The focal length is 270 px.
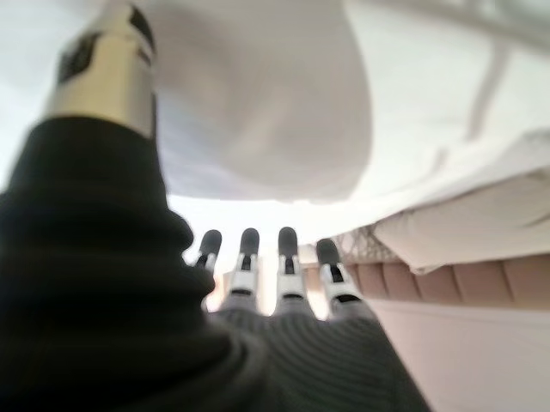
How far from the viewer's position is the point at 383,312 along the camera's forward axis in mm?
1647

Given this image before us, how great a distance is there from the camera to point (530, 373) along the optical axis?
103.6cm

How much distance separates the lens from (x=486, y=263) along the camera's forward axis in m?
1.05

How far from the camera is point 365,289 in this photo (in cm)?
162.0
